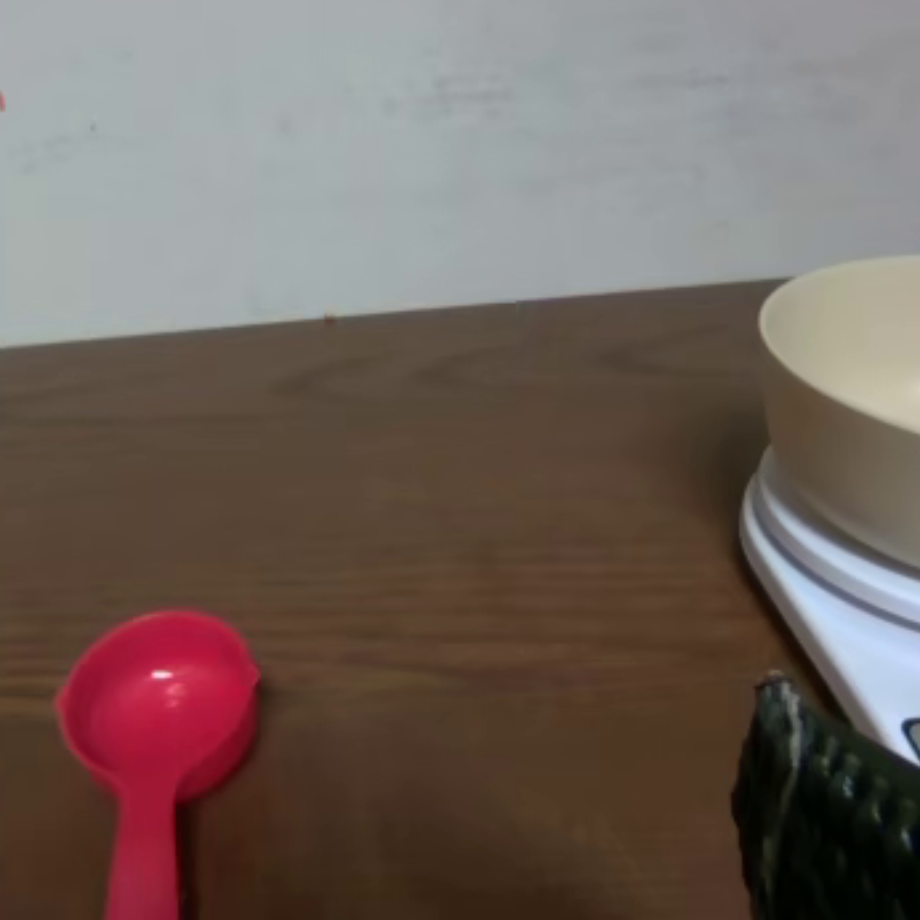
Query: State whether the red scoop near x=160, y=692 appears to the right or left of the fingertips in the image.
A. right B. left
Result: B. left
Query: If the camera-carrying gripper advances 10 centimeters, do the fingertips stop short of the point even with the red scoop near x=160, y=692?
A. Yes B. No
Result: A. Yes
